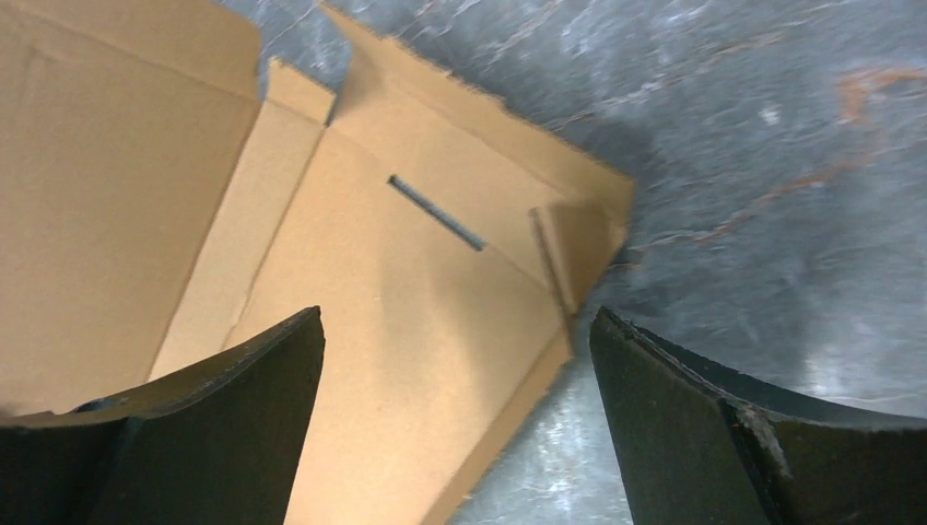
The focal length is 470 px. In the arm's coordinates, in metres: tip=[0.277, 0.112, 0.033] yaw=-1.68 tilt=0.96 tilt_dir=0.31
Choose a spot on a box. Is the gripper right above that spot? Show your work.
Box: at (210, 210)
Going straight down, the gripper lands at: (493, 307)
Offset right in the picture ≈ -0.129 m
Offset up in the picture ≈ 0.039 m
Picture right, in the arm's axes = (cos(yaw), sin(yaw)) = (cos(-1.68), sin(-1.68)) = (-0.109, -0.994)
Picture up, in the arm's axes = (-sin(yaw), cos(yaw)) = (0.994, -0.109)
Move = offset right × picture right + offset up × picture up = -0.129 × (-0.109, -0.994) + 0.039 × (0.994, -0.109) = (0.053, 0.124) m
New position = tip + move = (0.277, 0.112) + (0.053, 0.124) = (0.330, 0.236) m
Length of the move = √(0.053² + 0.124²) = 0.135 m
Lined up (within 0.02 m)? 0.135 ≥ 0.02, so no
